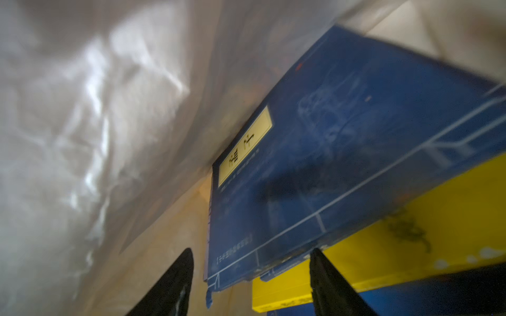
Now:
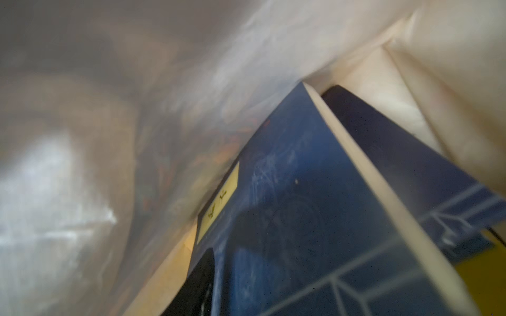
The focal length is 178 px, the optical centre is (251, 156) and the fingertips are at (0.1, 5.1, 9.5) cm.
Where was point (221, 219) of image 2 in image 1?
[255, 156]
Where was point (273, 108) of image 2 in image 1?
[304, 52]
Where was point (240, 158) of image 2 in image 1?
[268, 103]
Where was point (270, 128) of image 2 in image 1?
[309, 69]
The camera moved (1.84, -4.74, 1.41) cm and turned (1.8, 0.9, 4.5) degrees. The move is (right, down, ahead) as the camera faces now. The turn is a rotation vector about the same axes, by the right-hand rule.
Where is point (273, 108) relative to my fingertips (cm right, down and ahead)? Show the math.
In image 1: (304, 52)
Lens distortion: small
With the camera's turn undone = (304, 52) rotated by (-1.8, -0.9, -4.5) degrees = (292, 56)
Shift in y = 56 - 108 = -52 px
Pixels from centre = 56 - 156 = -100 px
Depth = (focal length * move down - pixels from centre * move ahead) / shift = (178 * (-4.74) - (-100) * 1.41) / (-52) = (-843.72 - (-141)) / (-52) = -702.72 / (-52) = 13.5 cm
Right of the camera: about 1.7 cm
Down from the camera: about -3.3 cm
Offset = (right, down, depth) - fingertips = (1.7, -3.3, 13.5) - (0.1, 5.1, 9.5) = (1.6, -8.4, 4.0) cm
Between the fingers? no
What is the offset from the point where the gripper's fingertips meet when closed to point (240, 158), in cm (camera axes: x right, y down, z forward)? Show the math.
In image 1: (268, 103)
Lens distortion: small, but non-square pixels can throw off triangulation
Depth by eye: about 15.9 cm
Right of the camera = (x - centre x) * depth / focal length = (240 - 251) * 15.9 / 178 = -1.0 cm
Down from the camera = (y - centre y) * depth / focal length = (158 - 156) * 15.9 / 178 = 0.2 cm
Offset = (right, down, depth) - fingertips = (-1.0, 0.2, 15.9) - (0.1, 5.1, 9.5) = (-1.1, -4.9, 6.4) cm
Between the fingers? no
